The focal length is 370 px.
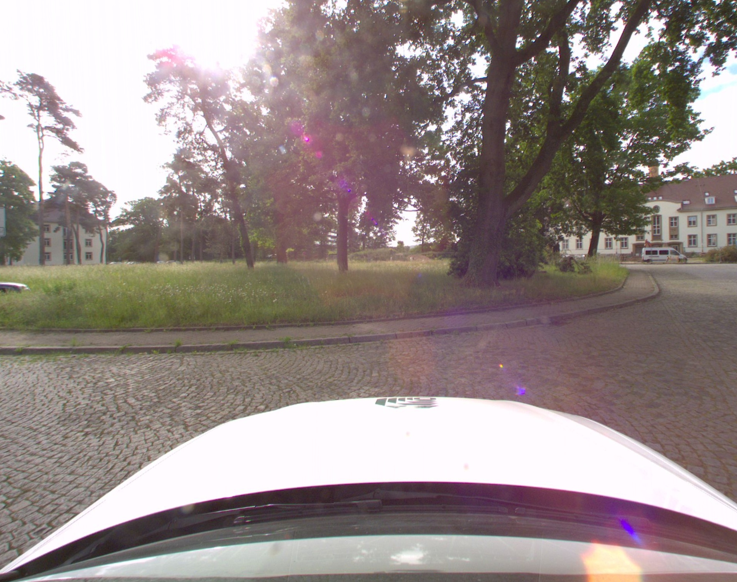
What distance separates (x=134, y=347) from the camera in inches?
296

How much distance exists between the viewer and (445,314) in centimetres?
958

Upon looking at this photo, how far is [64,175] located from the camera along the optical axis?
201ft

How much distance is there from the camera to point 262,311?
30.6 feet

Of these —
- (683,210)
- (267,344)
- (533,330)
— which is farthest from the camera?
(683,210)

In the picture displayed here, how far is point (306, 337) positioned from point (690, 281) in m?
20.9

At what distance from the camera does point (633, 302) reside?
36.7 ft

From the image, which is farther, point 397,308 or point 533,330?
point 397,308

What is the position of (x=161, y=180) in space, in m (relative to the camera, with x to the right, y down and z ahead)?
(-34.79, -18.67, 65.14)

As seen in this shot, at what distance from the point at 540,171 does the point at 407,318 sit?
8613mm

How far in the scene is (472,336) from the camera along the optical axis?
7.66m

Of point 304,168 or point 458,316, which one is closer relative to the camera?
point 304,168

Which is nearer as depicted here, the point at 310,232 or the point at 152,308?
the point at 152,308

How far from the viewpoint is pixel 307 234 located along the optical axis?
1512 inches

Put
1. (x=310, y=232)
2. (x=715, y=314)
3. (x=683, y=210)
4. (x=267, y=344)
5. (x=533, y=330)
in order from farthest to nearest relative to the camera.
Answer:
1. (x=683, y=210)
2. (x=310, y=232)
3. (x=715, y=314)
4. (x=533, y=330)
5. (x=267, y=344)

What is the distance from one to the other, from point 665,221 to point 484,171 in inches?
3186

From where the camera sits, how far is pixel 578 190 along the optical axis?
1669 centimetres

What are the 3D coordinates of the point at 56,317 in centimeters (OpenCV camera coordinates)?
(-742, 58, 974)

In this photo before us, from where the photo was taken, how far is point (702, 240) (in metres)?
66.6

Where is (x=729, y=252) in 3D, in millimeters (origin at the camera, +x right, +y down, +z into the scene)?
(44357, -4492, 41559)

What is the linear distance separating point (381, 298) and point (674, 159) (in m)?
35.7

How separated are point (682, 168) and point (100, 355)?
40448 millimetres

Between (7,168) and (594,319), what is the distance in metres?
87.2
